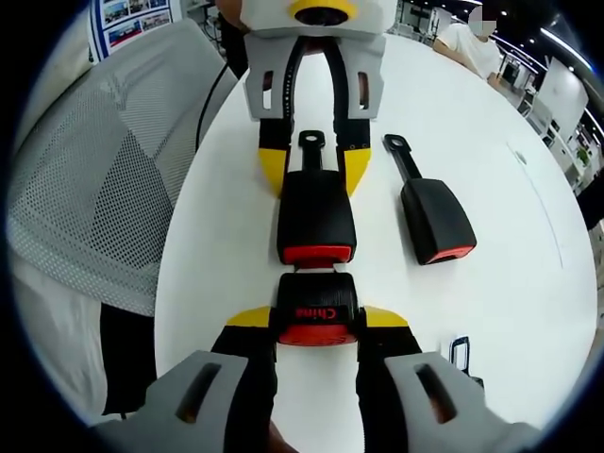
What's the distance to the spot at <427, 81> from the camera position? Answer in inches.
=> 13.1 in
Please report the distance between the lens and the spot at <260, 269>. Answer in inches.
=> 5.5 in
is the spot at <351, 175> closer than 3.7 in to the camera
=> no
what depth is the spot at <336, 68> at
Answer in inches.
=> 4.1 in
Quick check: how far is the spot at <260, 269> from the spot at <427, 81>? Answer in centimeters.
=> 54.8 cm
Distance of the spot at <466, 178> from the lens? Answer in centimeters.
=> 19.0 cm
